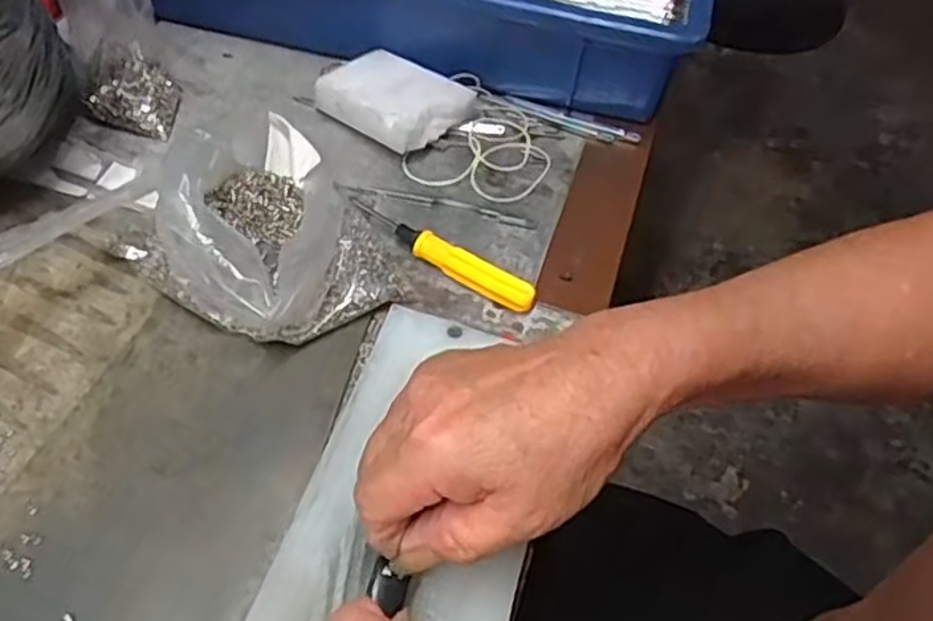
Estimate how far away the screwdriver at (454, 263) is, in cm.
42.0
